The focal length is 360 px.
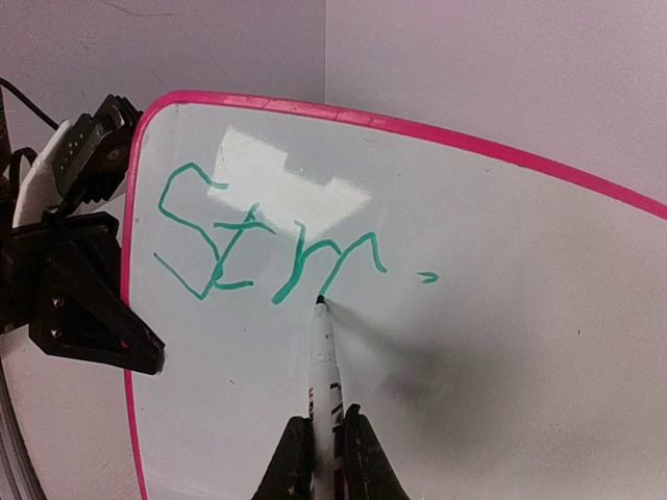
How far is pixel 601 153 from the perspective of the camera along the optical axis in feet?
1.263

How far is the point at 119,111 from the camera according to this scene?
5.15 inches

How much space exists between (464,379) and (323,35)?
73.2 cm

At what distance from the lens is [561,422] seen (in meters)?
0.120

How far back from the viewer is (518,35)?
1.276 feet

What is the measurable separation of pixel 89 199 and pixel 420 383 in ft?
0.569

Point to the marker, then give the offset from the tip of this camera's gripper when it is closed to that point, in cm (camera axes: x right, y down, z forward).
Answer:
[322, 364], offset (-0.3, -1.7, 1.2)

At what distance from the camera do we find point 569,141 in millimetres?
416

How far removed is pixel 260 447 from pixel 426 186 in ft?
0.461

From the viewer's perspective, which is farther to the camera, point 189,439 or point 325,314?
point 189,439

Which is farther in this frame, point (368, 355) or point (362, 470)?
point (368, 355)

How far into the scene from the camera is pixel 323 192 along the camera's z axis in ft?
0.413

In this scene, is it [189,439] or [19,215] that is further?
[189,439]

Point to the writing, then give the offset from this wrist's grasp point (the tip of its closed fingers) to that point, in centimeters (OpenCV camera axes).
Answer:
(298, 263), offset (-1.2, -4.7, 3.9)

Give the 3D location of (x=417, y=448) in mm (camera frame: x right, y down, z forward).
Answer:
(40, 86, 136)

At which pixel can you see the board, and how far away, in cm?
(500, 344), 12.1 cm

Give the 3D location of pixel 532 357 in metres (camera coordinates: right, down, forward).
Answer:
(0.079, 0.041, 0.119)

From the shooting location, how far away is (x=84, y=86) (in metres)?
0.399

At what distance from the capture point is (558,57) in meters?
0.364

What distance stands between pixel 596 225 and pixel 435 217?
63 millimetres
